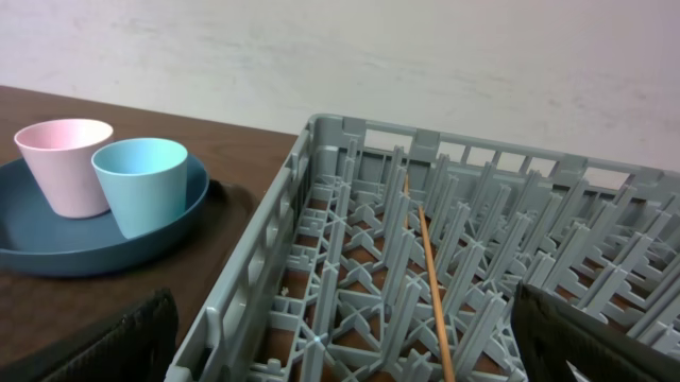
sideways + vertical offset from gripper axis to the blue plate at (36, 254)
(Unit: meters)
left by 0.215 meters; down by 0.072 meters
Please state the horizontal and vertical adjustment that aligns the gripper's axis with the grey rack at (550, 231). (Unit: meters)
right by 0.266 meters; down by 0.155 meters
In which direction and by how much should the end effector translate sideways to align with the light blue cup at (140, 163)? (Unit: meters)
left by 0.194 meters
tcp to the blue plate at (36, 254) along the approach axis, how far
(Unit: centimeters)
12.9 centimeters
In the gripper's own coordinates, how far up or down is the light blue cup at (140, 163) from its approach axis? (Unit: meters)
down by 0.045 meters
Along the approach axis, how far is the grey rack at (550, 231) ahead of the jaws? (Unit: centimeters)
29.8 centimeters
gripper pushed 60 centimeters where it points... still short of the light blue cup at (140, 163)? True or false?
false
